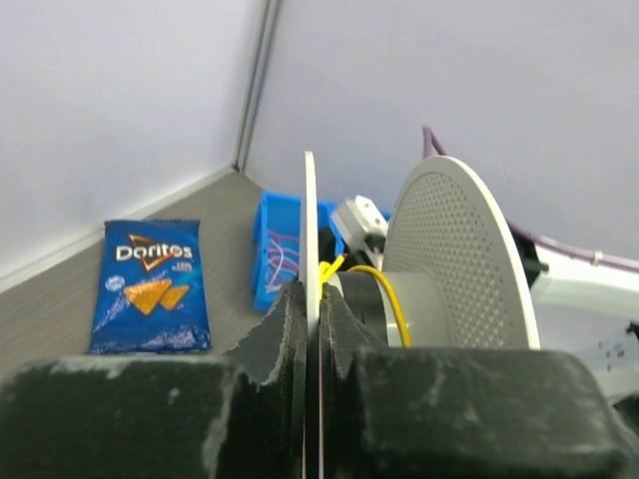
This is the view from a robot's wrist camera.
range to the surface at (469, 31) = 66.1 centimeters
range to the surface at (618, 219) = 68.0 centimeters
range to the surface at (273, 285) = 78.3 centimeters
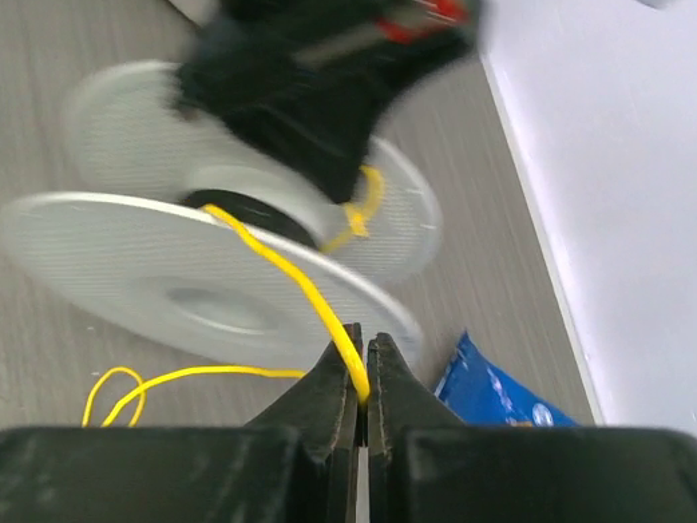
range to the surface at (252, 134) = 20.4 centimeters
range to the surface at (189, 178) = 26.6 centimeters
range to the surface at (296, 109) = 18.6 centimeters
